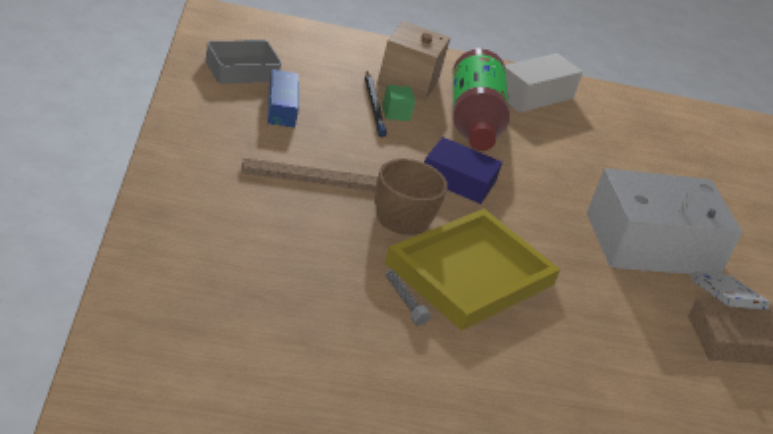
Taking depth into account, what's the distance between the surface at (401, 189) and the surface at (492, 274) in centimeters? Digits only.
14
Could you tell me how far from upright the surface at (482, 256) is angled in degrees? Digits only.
90
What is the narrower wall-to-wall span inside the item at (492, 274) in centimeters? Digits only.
9
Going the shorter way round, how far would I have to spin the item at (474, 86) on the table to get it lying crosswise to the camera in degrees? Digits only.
88
